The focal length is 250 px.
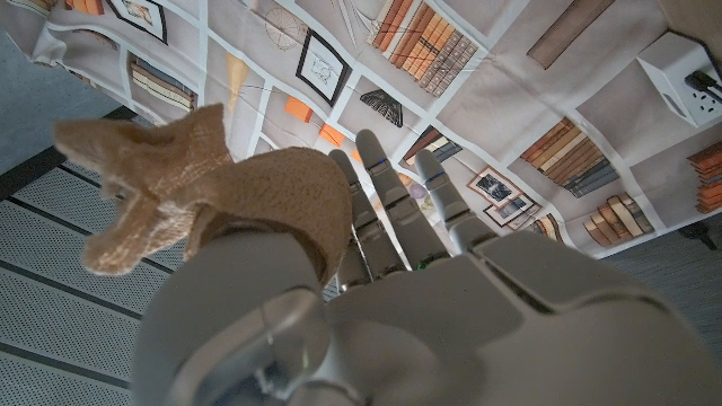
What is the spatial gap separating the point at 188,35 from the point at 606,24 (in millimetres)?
802

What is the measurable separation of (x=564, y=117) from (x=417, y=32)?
34.1 cm

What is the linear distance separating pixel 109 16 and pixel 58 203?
953 mm

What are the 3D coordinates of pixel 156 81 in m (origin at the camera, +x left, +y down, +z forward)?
(0.522, -0.306, 0.657)

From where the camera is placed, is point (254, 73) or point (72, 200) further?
point (72, 200)

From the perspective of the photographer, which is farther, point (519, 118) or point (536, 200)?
point (536, 200)

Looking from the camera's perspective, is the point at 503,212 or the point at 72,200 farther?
the point at 72,200

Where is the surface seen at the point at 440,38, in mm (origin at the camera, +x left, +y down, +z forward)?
(-159, -293, 471)

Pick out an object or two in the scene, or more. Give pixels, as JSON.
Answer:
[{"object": "wrap", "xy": [214, 193]}]

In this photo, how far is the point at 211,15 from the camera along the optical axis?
0.508 m

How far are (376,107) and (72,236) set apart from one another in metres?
1.349

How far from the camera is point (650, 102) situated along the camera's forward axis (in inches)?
18.82

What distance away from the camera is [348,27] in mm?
485

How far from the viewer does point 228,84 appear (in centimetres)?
61.4

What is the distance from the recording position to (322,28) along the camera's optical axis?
50.1 centimetres

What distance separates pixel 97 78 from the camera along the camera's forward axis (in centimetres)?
68.7

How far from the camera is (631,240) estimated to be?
626mm

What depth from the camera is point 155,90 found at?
0.673 m
